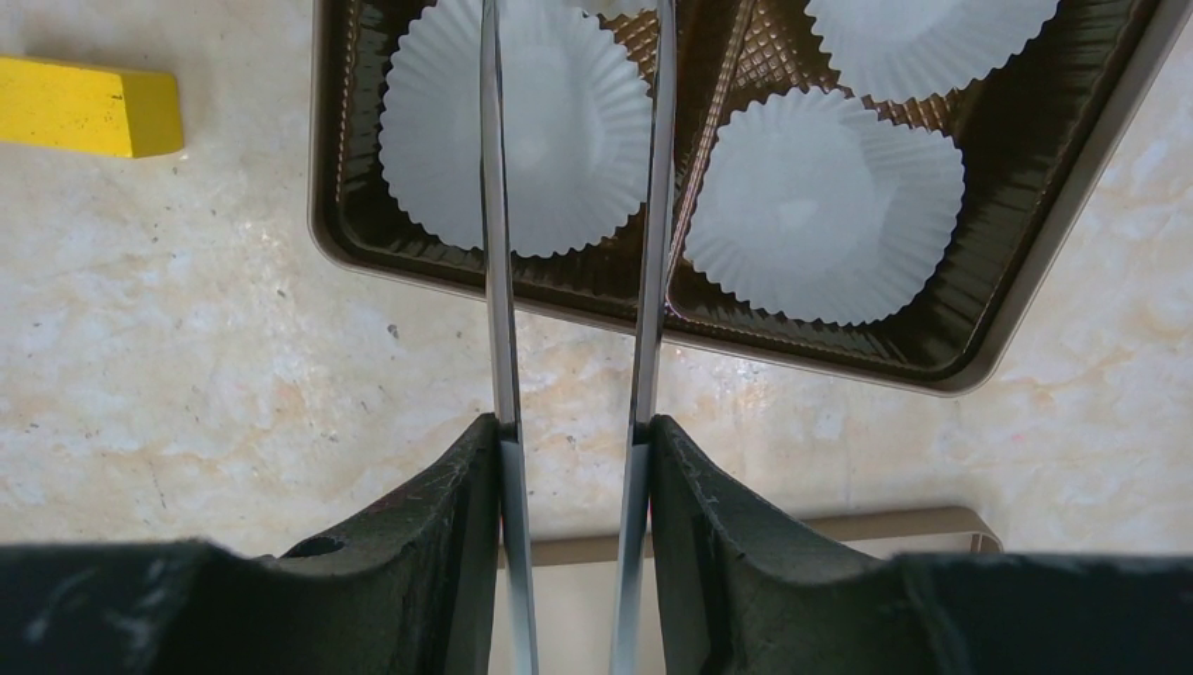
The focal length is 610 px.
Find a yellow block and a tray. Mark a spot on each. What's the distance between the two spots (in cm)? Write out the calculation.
Yellow block: pixel (89, 108), depth ≈ 18.3 cm
Tray: pixel (1033, 123), depth ≈ 17.1 cm
Difference in the image plane ≈ 27.9 cm
Depth difference = 18.3 - 17.1 = 1.2 cm
Total distance = √(difference in the image plane² + depth difference²) = √(27.9² + 1.2²) = 27.9 cm
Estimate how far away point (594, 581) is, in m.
0.279
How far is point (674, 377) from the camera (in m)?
0.243
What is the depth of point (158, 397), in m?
0.250
